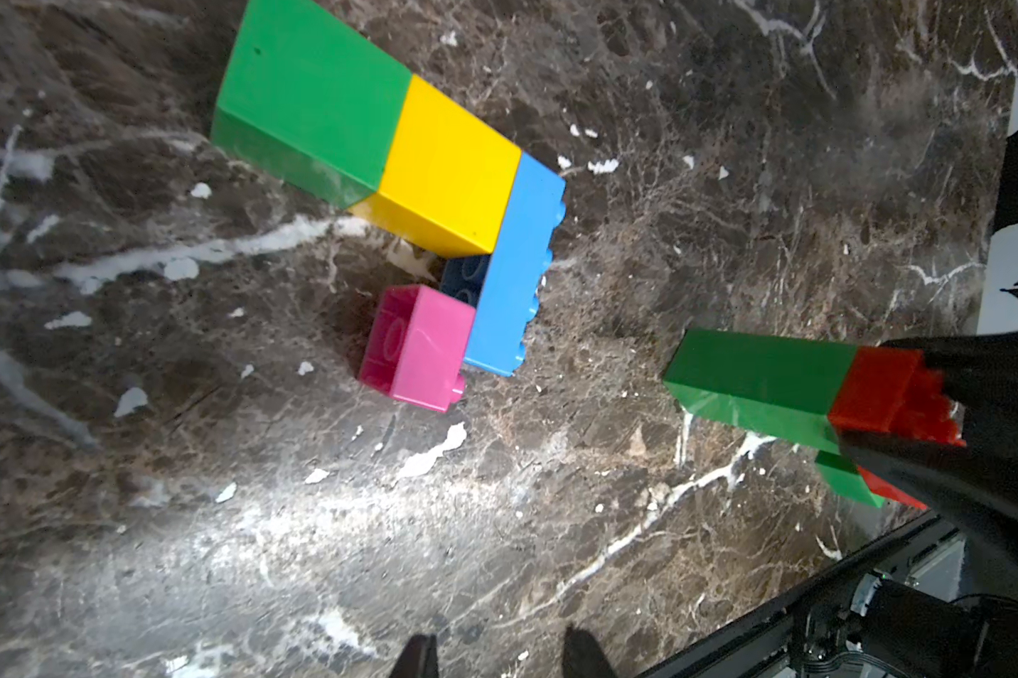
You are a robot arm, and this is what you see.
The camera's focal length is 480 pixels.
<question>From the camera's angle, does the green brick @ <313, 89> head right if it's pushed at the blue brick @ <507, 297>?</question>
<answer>Yes</answer>
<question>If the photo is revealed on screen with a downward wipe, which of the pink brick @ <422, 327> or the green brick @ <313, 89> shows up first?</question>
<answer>The green brick</answer>
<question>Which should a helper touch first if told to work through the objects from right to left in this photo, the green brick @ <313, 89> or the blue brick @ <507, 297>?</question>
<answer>The blue brick</answer>
